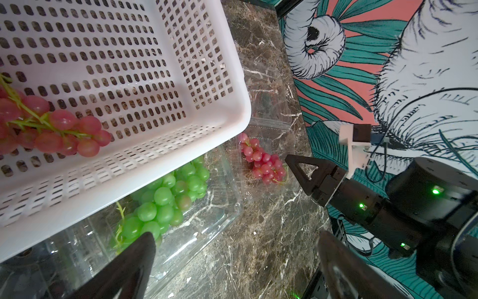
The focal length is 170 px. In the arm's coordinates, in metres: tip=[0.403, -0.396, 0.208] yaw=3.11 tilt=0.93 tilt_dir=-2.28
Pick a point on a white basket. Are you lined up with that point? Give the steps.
White basket: pixel (233, 85)
Where the gripper would land if lowered vertically: (166, 212)
Offset right in the picture: about 0.066 m
Offset up in the picture: about 0.151 m
Picture right, in the arm's axes = (cos(yaw), sin(yaw)) = (cos(3.11), sin(3.11)) = (-1.000, 0.032)
Picture up, in the arm's axes = (-sin(yaw), cos(yaw)) = (-0.032, -1.000)
Move = offset right * picture right + offset up * picture up = 0.066 * (-1.000, 0.032) + 0.151 * (-0.032, -1.000) = (-0.071, -0.149) m
Goal = tip + move = (0.403, -0.396) + (-0.071, -0.149) = (0.332, -0.545) m
Distance to move = sqrt((-0.071)^2 + (-0.149)^2) = 0.165 m
Lined up (within 0.02 m)? 0.165 >= 0.02, so no
